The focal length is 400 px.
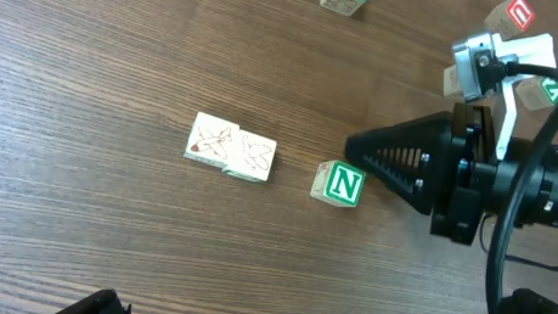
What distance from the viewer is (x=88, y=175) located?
283mm

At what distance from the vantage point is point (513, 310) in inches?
3.44

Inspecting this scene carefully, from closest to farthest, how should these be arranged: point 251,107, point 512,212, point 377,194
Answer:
point 512,212, point 251,107, point 377,194

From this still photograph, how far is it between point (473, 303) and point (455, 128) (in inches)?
8.18

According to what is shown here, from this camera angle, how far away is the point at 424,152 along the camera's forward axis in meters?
0.262

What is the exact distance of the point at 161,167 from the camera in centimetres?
29.7

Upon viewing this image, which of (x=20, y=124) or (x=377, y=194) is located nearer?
(x=20, y=124)

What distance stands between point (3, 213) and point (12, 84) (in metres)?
0.084

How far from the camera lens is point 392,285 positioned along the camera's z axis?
33.8cm

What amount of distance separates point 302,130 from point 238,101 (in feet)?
0.185

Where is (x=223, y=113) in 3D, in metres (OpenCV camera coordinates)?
(-0.042, -0.033, 0.313)

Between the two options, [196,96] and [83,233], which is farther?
[196,96]

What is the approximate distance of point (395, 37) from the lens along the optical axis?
0.367 meters

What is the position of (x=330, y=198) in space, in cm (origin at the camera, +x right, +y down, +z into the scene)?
(4.1, 3.3, 30.9)

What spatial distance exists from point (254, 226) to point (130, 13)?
0.599 feet

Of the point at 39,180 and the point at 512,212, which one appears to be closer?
the point at 512,212

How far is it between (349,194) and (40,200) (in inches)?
8.42

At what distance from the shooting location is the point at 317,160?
0.331 m

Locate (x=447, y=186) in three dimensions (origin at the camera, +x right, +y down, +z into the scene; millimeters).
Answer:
(113, 20, 253)

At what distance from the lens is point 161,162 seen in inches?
11.69

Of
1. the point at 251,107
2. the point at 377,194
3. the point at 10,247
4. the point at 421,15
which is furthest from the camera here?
the point at 421,15

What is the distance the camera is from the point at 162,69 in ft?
1.000

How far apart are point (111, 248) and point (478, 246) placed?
0.325 metres
